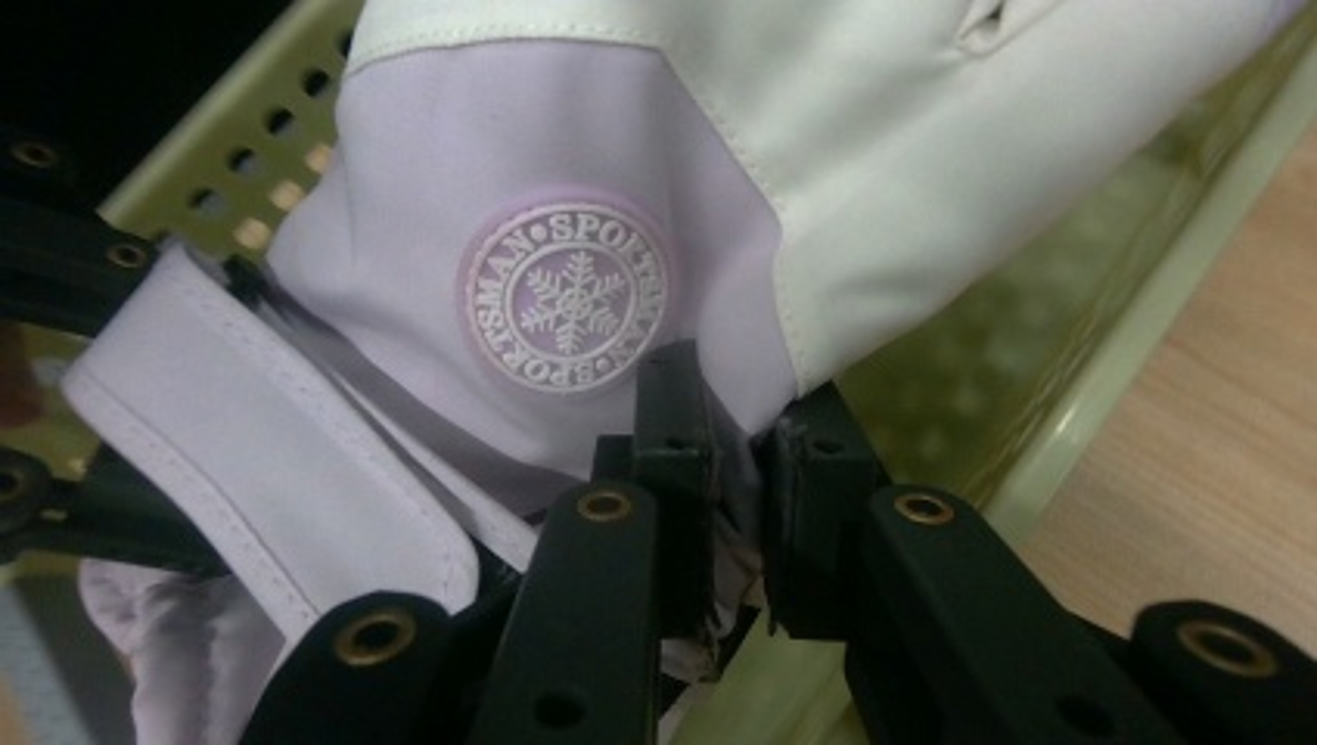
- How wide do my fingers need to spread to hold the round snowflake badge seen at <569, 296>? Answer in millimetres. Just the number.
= 26
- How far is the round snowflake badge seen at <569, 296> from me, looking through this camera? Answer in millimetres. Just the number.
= 88
